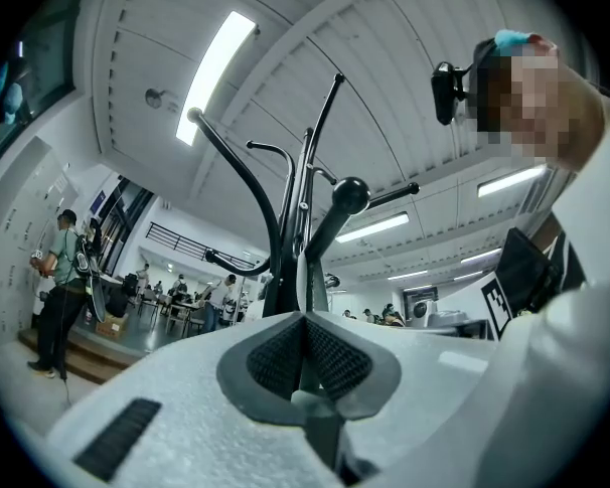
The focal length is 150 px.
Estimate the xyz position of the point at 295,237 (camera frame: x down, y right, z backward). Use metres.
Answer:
(-0.007, -0.012, -0.187)

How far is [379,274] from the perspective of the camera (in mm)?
4600

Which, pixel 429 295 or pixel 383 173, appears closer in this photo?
pixel 383 173

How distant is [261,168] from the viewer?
1.829m

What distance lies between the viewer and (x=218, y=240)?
4426mm

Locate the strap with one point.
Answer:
[304, 280]

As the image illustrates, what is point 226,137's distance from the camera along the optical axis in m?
1.401

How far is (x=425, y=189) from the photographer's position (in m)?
1.614

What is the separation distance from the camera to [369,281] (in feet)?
15.444

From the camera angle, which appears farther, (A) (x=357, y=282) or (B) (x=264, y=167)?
(A) (x=357, y=282)

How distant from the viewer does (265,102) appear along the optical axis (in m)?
1.090

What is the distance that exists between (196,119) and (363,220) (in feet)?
8.281

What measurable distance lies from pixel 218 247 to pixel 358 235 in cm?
408.2

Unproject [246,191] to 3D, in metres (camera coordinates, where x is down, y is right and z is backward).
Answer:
(-0.829, -0.935, -2.244)

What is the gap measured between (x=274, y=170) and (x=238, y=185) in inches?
26.91

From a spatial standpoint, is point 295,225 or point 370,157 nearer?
point 295,225

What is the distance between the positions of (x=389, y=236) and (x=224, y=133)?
3310 mm

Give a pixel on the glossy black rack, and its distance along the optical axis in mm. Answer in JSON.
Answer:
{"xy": [283, 246], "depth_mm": 186}

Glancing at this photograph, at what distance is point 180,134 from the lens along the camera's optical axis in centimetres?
98.7
